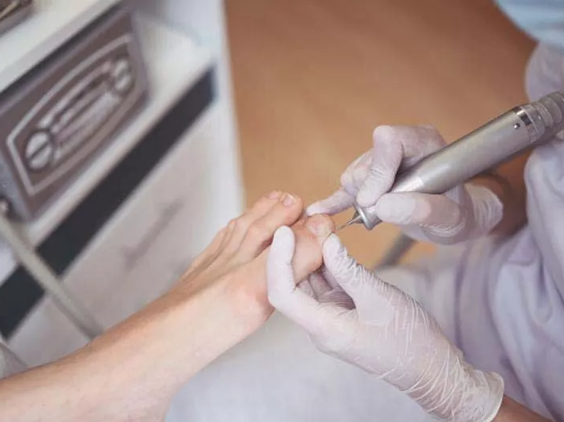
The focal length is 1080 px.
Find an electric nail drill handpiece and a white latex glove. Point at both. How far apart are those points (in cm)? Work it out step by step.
Electric nail drill handpiece: at (484, 149), depth ≈ 66.6 cm
White latex glove: at (383, 336), depth ≈ 66.3 cm
Gap in the image plane ≈ 13.0 cm
Depth gap = 66.6 − 66.3 = 0.3 cm
Straight-line distance = √(gap in the image plane² + depth gap²) = √(13.0² + 0.3²) = 13.0 cm
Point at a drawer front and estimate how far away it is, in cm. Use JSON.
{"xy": [137, 248], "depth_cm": 94.2}
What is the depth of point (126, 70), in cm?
80.9
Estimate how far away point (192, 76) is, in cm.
88.2
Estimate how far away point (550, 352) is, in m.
0.721
